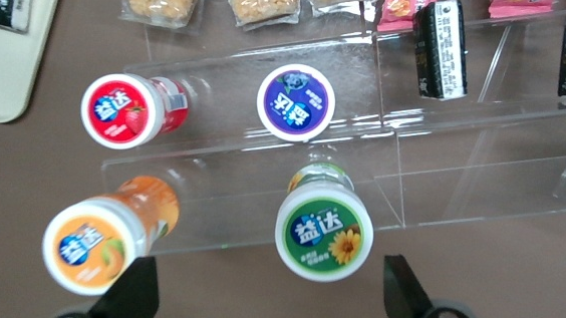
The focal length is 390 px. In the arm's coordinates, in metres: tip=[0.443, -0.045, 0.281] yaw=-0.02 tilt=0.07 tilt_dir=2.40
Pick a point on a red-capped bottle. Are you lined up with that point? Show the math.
Red-capped bottle: pixel (123, 109)
Going straight down, the gripper lands at: (287, 214)
Gap right in the picture ≈ -0.121 m
Gap up in the picture ≈ 0.058 m
Picture right, in the arm's axes = (cos(yaw), sin(yaw)) = (cos(-0.02), sin(-0.02)) = (1.000, -0.020)
Picture up, in the arm's axes = (-sin(yaw), cos(yaw)) = (0.020, 1.000)
Move = gap right × picture right + gap up × picture up = -0.121 × (1.000, -0.020) + 0.058 × (0.020, 1.000) = (-0.120, 0.060) m
Target = tip + move = (0.443, -0.045) + (-0.120, 0.060) = (0.323, 0.015) m
Length of the move = √((-0.120)² + 0.060²) = 0.134 m
Lined up (within 0.02 m)? 0.134 ≥ 0.02, so no
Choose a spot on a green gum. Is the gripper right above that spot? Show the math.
Green gum: pixel (324, 235)
Going straight down, the gripper lands at: (287, 214)
Gap right in the picture ≈ 0.020 m
Gap up in the picture ≈ -0.012 m
Picture right, in the arm's axes = (cos(yaw), sin(yaw)) = (cos(-0.02), sin(-0.02)) = (1.000, -0.020)
Picture up, in the arm's axes = (-sin(yaw), cos(yaw)) = (0.020, 1.000)
Move = gap right × picture right + gap up × picture up = 0.020 × (1.000, -0.020) + (-0.012) × (0.020, 1.000) = (0.020, -0.012) m
Target = tip + move = (0.443, -0.045) + (0.020, -0.012) = (0.463, -0.057) m
Length of the move = √(0.020² + (-0.012)²) = 0.023 m
Lined up (within 0.02 m)? 0.023 ≥ 0.02, so no
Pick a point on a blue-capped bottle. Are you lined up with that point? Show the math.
Blue-capped bottle: pixel (296, 101)
Going straight down, the gripper lands at: (287, 214)
Gap right in the picture ≈ 0.002 m
Gap up in the picture ≈ 0.061 m
Picture right, in the arm's axes = (cos(yaw), sin(yaw)) = (cos(-0.02), sin(-0.02)) = (1.000, -0.020)
Picture up, in the arm's axes = (-sin(yaw), cos(yaw)) = (0.020, 1.000)
Move = gap right × picture right + gap up × picture up = 0.002 × (1.000, -0.020) + 0.061 × (0.020, 1.000) = (0.003, 0.061) m
Target = tip + move = (0.443, -0.045) + (0.003, 0.061) = (0.446, 0.016) m
Length of the move = √(0.003² + 0.061²) = 0.061 m
Lined up (within 0.02 m)? 0.061 ≥ 0.02, so no
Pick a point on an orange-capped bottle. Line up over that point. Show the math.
Orange-capped bottle: pixel (90, 243)
Going straight down, the gripper lands at: (287, 214)
Gap right in the picture ≈ -0.113 m
Gap up in the picture ≈ -0.016 m
Picture right, in the arm's axes = (cos(yaw), sin(yaw)) = (cos(-0.02), sin(-0.02)) = (1.000, -0.020)
Picture up, in the arm's axes = (-sin(yaw), cos(yaw)) = (0.020, 1.000)
Move = gap right × picture right + gap up × picture up = -0.113 × (1.000, -0.020) + (-0.016) × (0.020, 1.000) = (-0.113, -0.014) m
Target = tip + move = (0.443, -0.045) + (-0.113, -0.014) = (0.330, -0.059) m
Length of the move = √((-0.113)² + (-0.014)²) = 0.114 m
Already lined up (within 0.02 m)? 0.114 ≥ 0.02, so no
